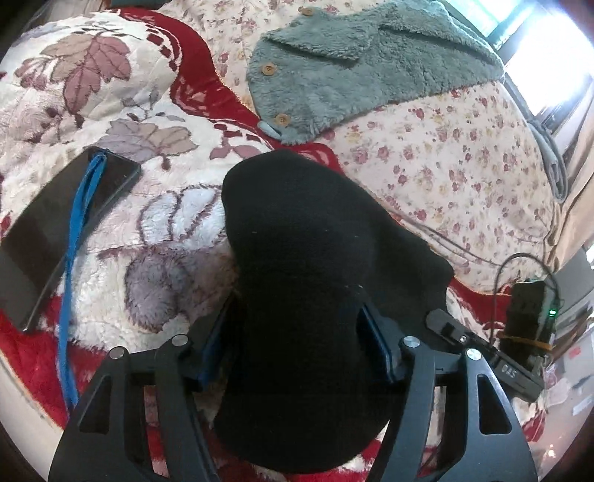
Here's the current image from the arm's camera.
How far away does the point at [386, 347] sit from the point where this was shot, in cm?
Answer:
The point at [386, 347] sits about 7.2 centimeters away.
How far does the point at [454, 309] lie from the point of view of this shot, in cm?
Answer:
I'd say 31.3 centimeters.
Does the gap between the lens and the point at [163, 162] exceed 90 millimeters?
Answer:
yes
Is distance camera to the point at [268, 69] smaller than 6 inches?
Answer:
no
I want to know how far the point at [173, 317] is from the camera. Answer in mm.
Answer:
Maybe 113 millimeters.
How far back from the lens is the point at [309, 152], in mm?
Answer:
About 320 millimeters.
